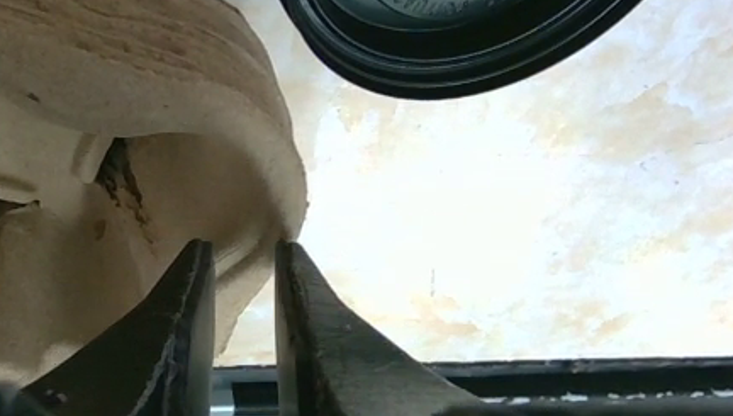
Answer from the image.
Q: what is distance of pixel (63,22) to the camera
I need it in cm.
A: 10.0 cm.
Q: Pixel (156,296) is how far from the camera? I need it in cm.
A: 10.9 cm.
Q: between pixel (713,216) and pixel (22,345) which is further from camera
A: Pixel (713,216).
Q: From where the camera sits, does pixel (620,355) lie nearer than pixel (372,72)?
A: No.
